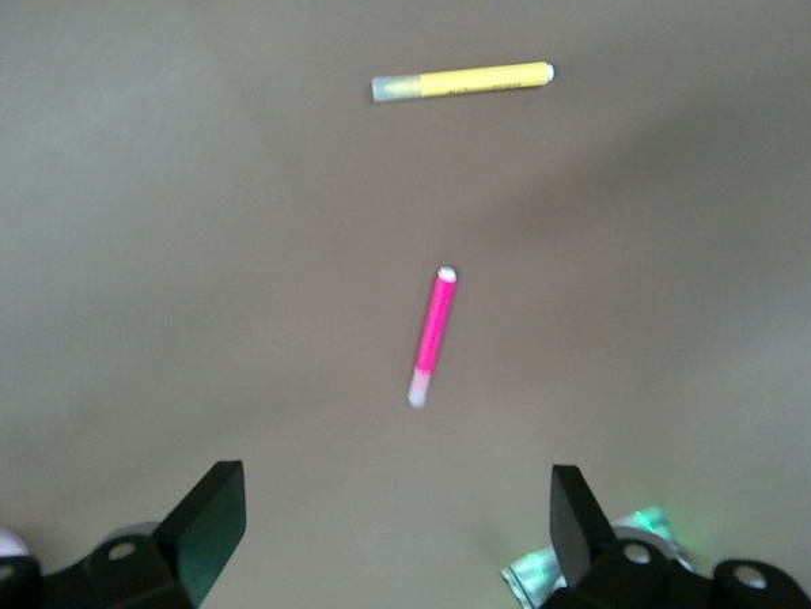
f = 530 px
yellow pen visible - YES.
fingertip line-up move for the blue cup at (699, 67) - Not found.
